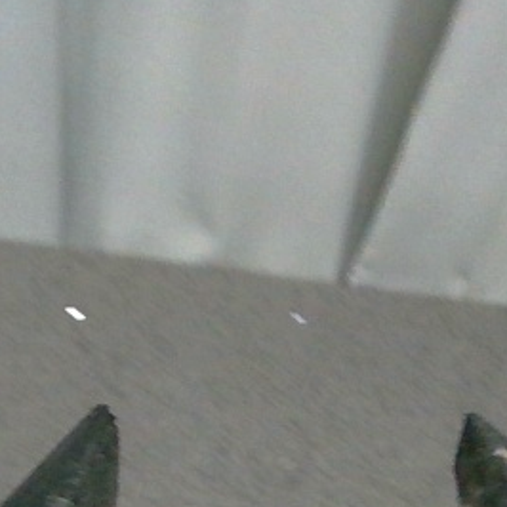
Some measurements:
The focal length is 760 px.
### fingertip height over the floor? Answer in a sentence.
I'd estimate 22.4cm.

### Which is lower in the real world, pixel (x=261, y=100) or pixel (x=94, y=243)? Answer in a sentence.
It's pixel (x=94, y=243).

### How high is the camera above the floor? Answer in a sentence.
The camera is at 29.9cm.

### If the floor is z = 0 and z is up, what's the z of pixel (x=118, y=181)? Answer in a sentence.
It's 5.2cm up.

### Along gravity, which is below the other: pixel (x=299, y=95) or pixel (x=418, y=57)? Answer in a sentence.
Pixel (x=299, y=95) is lower.

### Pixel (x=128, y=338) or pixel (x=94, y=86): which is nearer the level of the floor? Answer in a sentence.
It's pixel (x=128, y=338).

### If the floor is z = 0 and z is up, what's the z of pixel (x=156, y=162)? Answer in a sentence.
It's 7.0cm up.

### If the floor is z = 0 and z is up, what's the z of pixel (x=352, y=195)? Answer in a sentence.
It's 7.1cm up.

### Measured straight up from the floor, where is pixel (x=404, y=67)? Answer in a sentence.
It's 15.4cm up.

